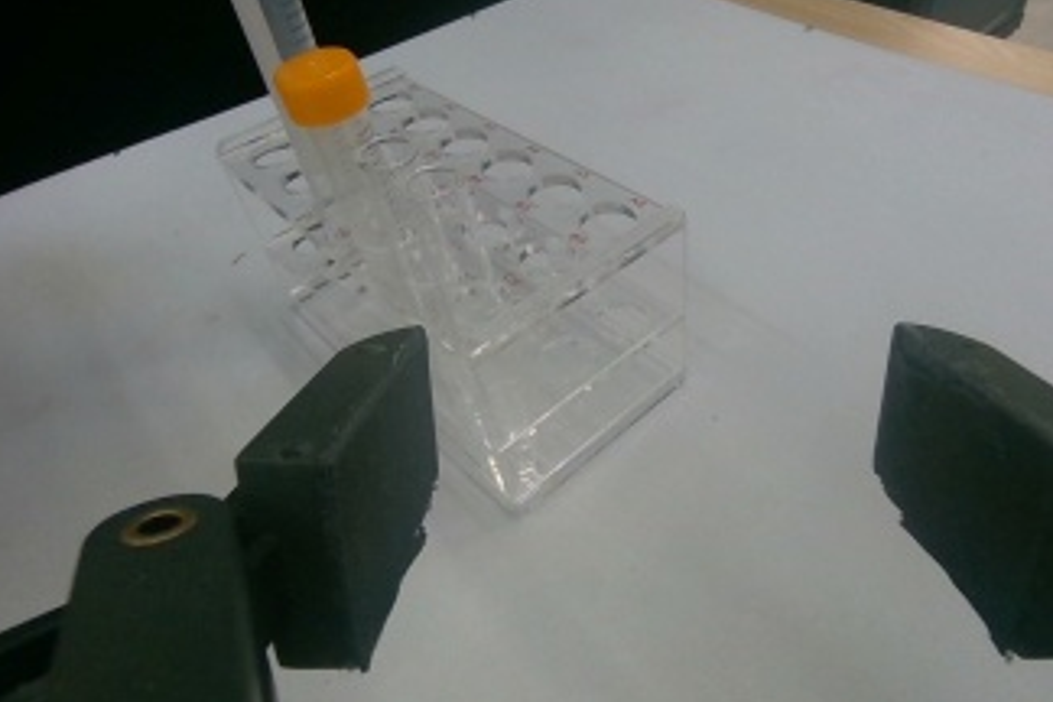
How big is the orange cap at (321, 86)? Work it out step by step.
Real span ≈ 1.9 cm
Opposite edges: (285, 101), (361, 71)
Span in the image = √((361 − 285)² + (101 − 71)²) = 82 px
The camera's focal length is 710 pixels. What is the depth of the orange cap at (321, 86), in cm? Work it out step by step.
Distance from the camera = focal length × real span / span in the image = 710 × 1.9 / 82 = 16.5 cm
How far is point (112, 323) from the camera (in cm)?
30.2
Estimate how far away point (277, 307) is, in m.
0.301
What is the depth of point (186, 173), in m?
0.382
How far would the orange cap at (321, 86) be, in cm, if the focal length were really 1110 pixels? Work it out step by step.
Distance from the camera = focal length × real span / span in the image = 1110 × 1.9 / 82 = 25.7 cm
